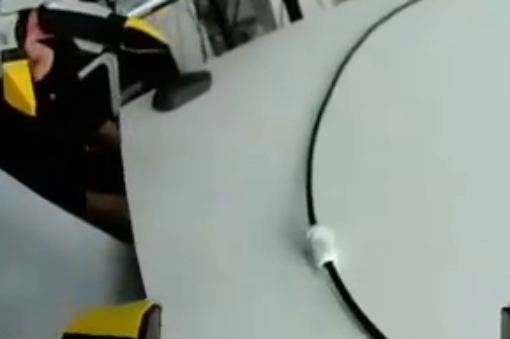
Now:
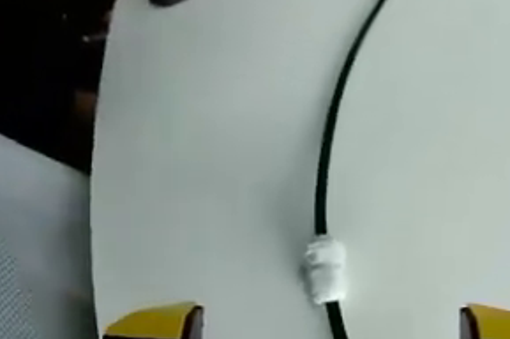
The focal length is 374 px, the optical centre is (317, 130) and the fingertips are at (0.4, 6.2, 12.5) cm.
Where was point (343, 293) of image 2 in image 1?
[335, 257]
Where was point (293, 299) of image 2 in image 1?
[299, 271]
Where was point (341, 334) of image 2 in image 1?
[337, 281]
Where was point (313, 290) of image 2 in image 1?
[314, 256]
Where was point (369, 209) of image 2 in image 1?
[351, 211]
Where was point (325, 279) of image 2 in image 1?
[321, 247]
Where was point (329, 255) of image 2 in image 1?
[320, 234]
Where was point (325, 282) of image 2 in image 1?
[321, 248]
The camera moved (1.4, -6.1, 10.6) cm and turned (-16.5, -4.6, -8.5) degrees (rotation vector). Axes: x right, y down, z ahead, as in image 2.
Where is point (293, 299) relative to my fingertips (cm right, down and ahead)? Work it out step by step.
Same point in image 1: (299, 271)
Lens distortion: noticeable, but triangulation still works here
Without the rotation = (299, 271) rotated by (16.5, 4.6, 8.5) degrees = (318, 156)
Parallax in y = 156 - 299 = -143 px
Pixels from centre = 156 - 130 = 26 px
Depth = (focal length × move down - pixels from centre × move ahead) / parallax = (374 × (-6.1) - 26 × 10.6) / (-143) = (-2281.4 - 275.6) / (-143) = -2557 / (-143) = 17.9 cm
Right of the camera ≈ -1.2 cm
Down from the camera ≈ 8.7 cm
Offset = (right, down, depth) - fingertips = (-1.2, 8.7, 17.9) - (0.4, 6.2, 12.5) = (-1.6, 2.5, 5.4) cm
Between the fingers? no
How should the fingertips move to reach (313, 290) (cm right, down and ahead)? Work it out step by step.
Same point in image 1: (314, 256)
Lens distortion: noticeable, but triangulation still works here
Without the rotation = (314, 256) rotated by (16.5, 4.6, 8.5) degrees = (334, 145)
Parallax in y = 145 - 290 = -145 px
Pixels from centre = 145 - 130 = 15 px
Depth = (focal length × move down - pixels from centre × move ahead) / parallax = (374 × (-6.1) - 15 × 10.6) / (-145) = (-2281.4 - 159) / (-145) = -2440.4 / (-145) = 16.8 cm
Right of the camera ≈ -0.2 cm
Down from the camera ≈ 7.6 cm
Offset = (right, down, depth) - fingertips = (-0.2, 7.6, 16.8) - (0.4, 6.2, 12.5) = (-0.6, 1.4, 4.3) cm
Between the fingers? no
